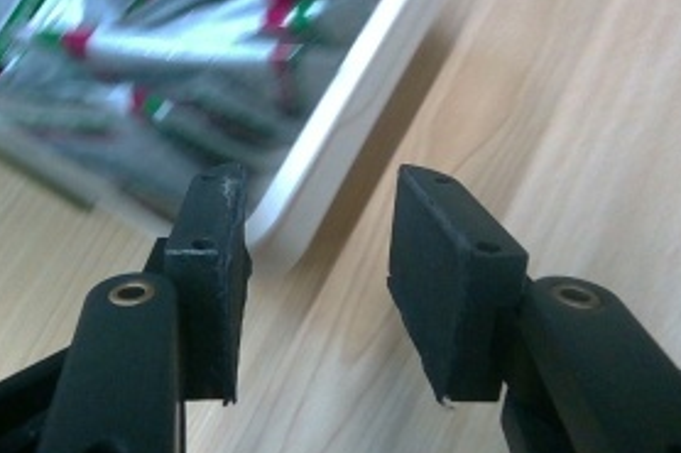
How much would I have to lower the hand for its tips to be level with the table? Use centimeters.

I'd estimate 5.2 cm.

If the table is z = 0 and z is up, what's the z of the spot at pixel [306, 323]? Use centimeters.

Its height is 0.0 cm.

